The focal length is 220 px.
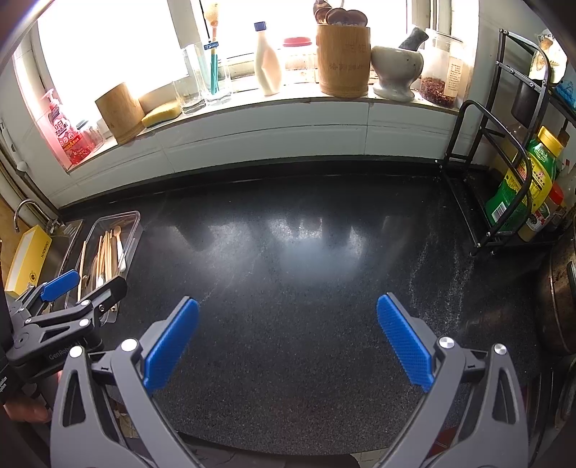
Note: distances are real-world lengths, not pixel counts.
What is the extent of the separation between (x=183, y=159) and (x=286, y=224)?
295 millimetres

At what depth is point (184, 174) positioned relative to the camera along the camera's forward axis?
48.1cm

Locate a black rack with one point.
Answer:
(526, 174)

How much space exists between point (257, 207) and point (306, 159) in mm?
145

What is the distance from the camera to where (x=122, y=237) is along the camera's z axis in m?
0.44

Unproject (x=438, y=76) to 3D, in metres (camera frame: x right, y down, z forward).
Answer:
(0.306, -0.327, 0.282)

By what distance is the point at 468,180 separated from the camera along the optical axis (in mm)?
382

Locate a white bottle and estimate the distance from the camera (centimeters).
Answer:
(268, 61), 30.6 centimeters

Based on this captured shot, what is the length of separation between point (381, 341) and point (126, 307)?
0.46 meters

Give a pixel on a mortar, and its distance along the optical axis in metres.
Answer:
(395, 68), 0.265 metres

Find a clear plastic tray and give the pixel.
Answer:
(134,230)

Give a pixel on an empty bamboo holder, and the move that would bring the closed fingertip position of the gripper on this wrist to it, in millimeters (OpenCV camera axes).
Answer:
(118, 112), offset (-377, -311, 191)

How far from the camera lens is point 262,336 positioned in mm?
299

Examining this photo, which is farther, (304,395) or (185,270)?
(185,270)

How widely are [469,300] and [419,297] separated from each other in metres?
0.11

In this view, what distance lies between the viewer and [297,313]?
31.4 centimetres

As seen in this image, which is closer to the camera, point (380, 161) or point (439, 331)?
point (439, 331)

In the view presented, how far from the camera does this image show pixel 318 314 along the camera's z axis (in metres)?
0.31

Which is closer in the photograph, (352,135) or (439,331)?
(439,331)

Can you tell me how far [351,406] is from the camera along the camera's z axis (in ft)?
0.74

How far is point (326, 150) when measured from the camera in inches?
17.13

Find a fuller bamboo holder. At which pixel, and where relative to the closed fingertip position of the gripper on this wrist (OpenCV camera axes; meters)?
(343, 61), offset (0.088, -0.325, 0.142)

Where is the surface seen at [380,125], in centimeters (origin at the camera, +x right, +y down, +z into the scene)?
(18.1, -22.0, 37.1)
